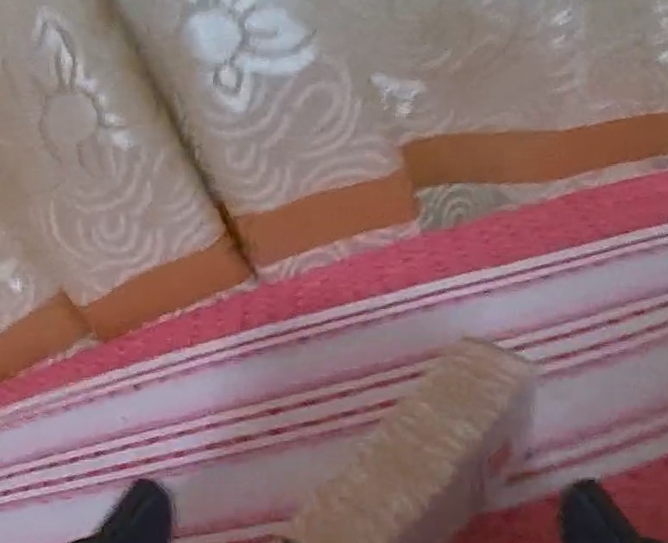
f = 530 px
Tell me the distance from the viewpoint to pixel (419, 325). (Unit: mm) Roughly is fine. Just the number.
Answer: 221
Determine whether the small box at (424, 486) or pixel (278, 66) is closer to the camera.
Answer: small box at (424, 486)
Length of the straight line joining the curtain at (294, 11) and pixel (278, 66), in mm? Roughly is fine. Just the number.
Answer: 25
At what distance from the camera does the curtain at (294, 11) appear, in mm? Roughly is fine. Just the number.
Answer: 198
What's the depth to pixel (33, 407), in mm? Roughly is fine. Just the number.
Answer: 244
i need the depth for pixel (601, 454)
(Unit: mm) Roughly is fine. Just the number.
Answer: 146
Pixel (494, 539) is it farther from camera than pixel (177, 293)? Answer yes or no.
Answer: No.
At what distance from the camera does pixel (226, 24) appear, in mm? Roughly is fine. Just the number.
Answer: 193
